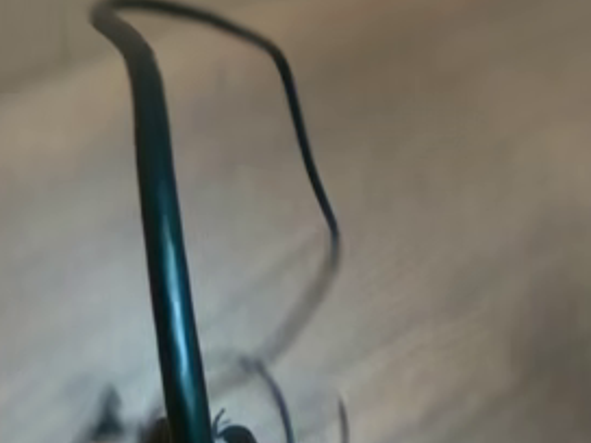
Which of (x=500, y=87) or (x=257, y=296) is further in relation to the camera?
(x=500, y=87)

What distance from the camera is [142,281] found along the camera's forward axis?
1.886 feet

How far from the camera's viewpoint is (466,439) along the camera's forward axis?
57.8 cm

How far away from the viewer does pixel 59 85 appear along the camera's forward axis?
2.101ft

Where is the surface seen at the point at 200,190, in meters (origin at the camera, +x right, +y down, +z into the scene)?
(-0.086, -0.028, 0.623)

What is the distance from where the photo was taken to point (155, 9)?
66.3cm

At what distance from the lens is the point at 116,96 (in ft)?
2.124

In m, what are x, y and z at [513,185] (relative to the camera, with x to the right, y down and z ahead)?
(0.204, -0.035, 0.699)

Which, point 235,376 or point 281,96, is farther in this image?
point 281,96

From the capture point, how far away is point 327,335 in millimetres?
590

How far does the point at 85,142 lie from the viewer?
24.39 inches

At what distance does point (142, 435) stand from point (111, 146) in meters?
0.255

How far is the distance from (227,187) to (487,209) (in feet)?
0.802

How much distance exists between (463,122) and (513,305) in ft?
0.622

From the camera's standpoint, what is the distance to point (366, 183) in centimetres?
66.4

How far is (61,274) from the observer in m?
0.562

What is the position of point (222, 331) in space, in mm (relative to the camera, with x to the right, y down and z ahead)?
(-61, 89, 572)

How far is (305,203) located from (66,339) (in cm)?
24.0

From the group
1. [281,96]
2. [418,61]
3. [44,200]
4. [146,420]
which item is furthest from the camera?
[418,61]

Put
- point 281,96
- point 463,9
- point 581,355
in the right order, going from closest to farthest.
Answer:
1. point 581,355
2. point 281,96
3. point 463,9

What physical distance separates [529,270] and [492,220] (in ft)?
0.180

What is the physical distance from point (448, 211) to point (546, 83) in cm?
20.6
